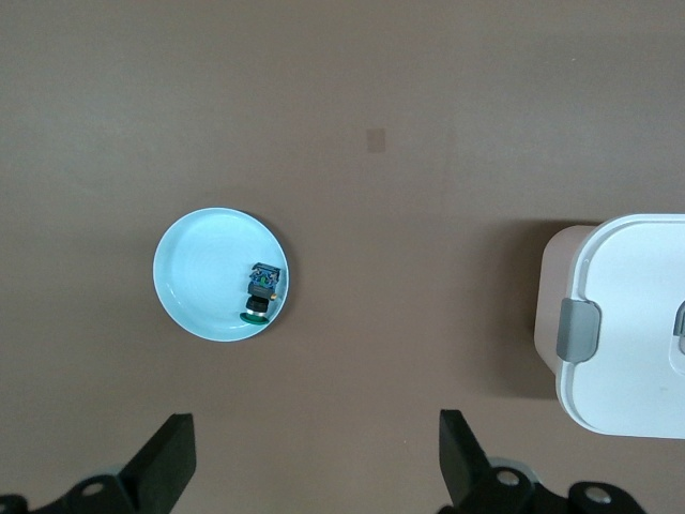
Input: Tell me the width of the blue plate in the real world.
Output: 7.3 inches
Input: Quick one: depth of the white lidded box?
Output: 16.3 inches
Input: dist the white lidded box @ (632, 321) to the blue plate @ (198, 281)?
Output: 20.5 inches
Input: At what distance from the camera does the blue plate appear?
Output: 22.7 inches
